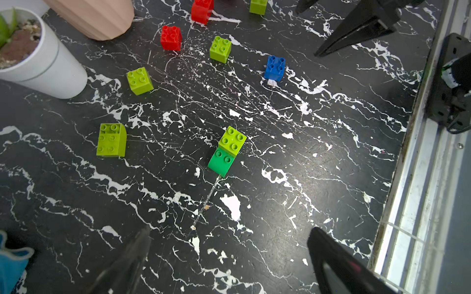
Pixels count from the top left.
- How far left/right must the TCP travel to sit in line with the dark green brick seen at <220, 163>? Reply in plain English.
- That's 1.5 centimeters left.
- How much more must the gripper move forward for its fingers to be level with the lime brick seen at <232, 140>? Reply in plain English.
- About 15.5 centimeters.
- Would the hand remain short of the dark green brick seen at <220, 163> following a 7.6 centimeters forward move along its axis? Write 1 for yes and 0 for no.
- 1
- If I wanted my jaws lined up with the lime brick seen at <232, 140>, how far would I slide sideways? Reply in plain English.
- It comes to 0.4 centimeters right.
